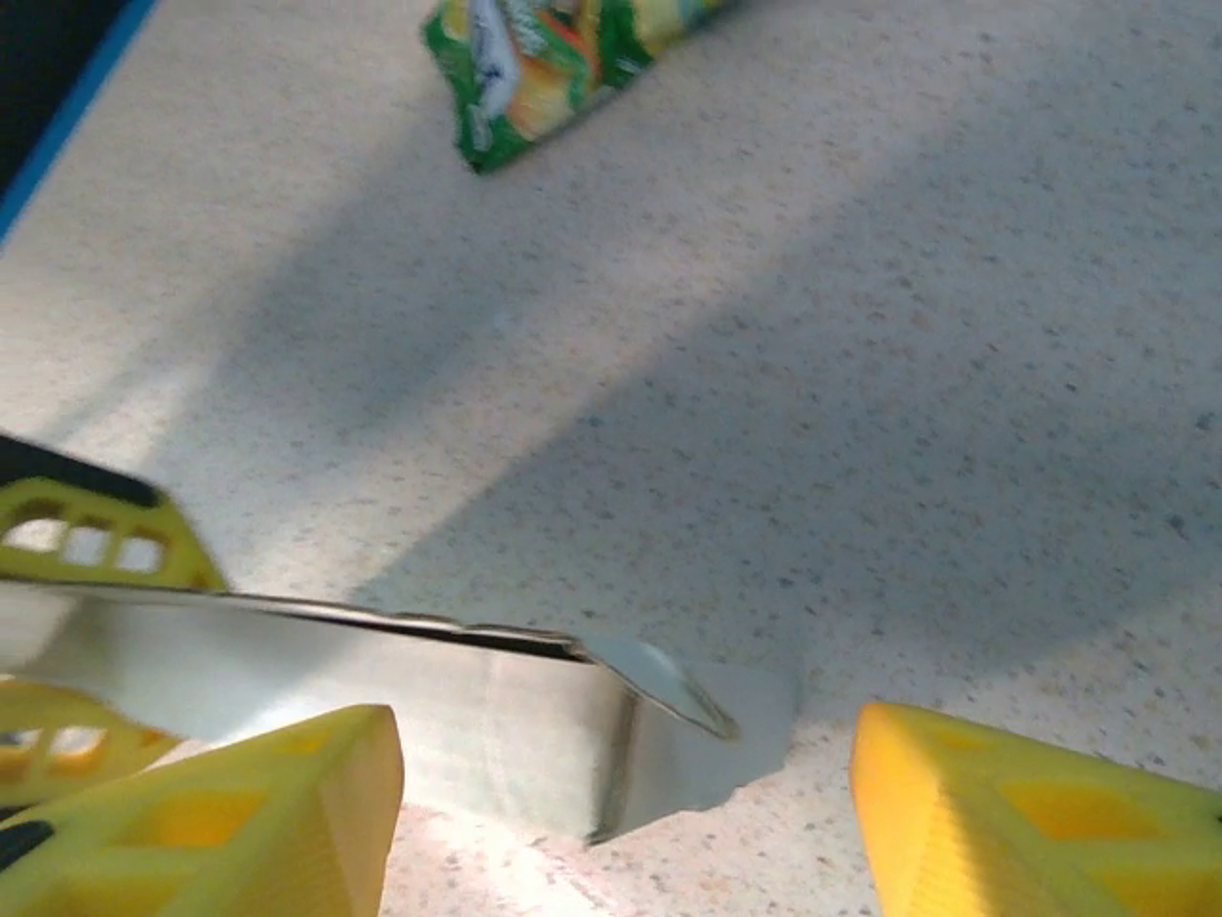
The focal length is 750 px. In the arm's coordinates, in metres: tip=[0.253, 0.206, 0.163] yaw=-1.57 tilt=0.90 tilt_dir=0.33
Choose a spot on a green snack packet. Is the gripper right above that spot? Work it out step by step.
Green snack packet: pixel (554, 48)
Where the gripper would land: (813, 752)
Offset right in the image ≈ -0.078 m
Offset up in the image ≈ 0.293 m
Image right, in the arm's axes = (cos(yaw), sin(yaw)) = (cos(-1.57), sin(-1.57)) = (0.001, -1.000)
Image up, in the arm's axes = (-sin(yaw), cos(yaw)) = (1.000, 0.001)
Move = offset right × image right + offset up × image up = -0.078 × (0.001, -1.000) + 0.293 × (1.000, 0.001) = (0.293, 0.078) m
Goal = tip + move = (0.253, 0.206) + (0.293, 0.078) = (0.546, 0.284) m
Length of the move = √(0.293² + 0.078²) = 0.303 m
Lined up (within 0.02 m)? 0.303 ≥ 0.02, so no
